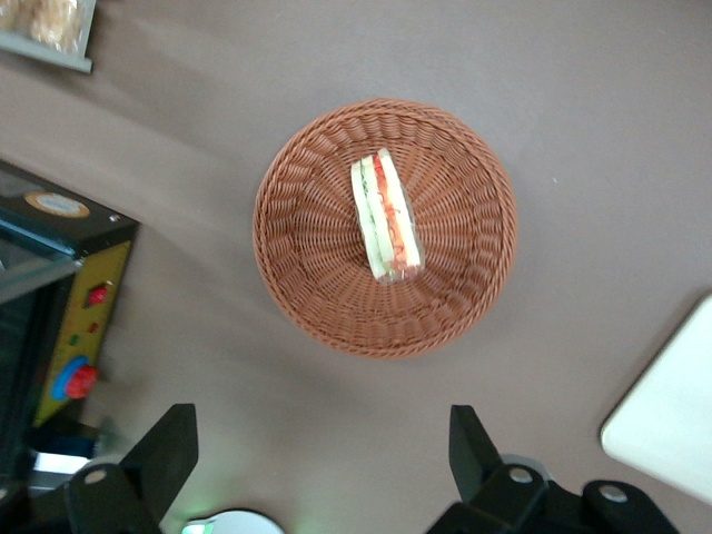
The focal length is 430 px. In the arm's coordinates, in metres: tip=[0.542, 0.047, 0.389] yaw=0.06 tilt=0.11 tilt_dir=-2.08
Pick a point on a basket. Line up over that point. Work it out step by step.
Basket: pixel (309, 253)
Where the gripper would land: (364, 239)
Error right in the image ≈ -0.068 m
Error up in the image ≈ -0.018 m
Image right, in the arm's axes = (cos(yaw), sin(yaw)) = (cos(0.06), sin(0.06)) = (0.998, 0.060)
Image up, in the arm's axes = (-sin(yaw), cos(yaw)) = (-0.060, 0.998)
Move = error right × image right + error up × image up = -0.068 × (0.998, 0.060) + (-0.018) × (-0.060, 0.998) = (-0.067, -0.022) m
Goal = tip + move = (0.542, 0.047) + (-0.067, -0.022) = (0.475, 0.025) m
Distance to move = √((-0.067)² + (-0.022)²) = 0.071 m
Already lined up (within 0.02 m)? 0.071 ≥ 0.02, so no
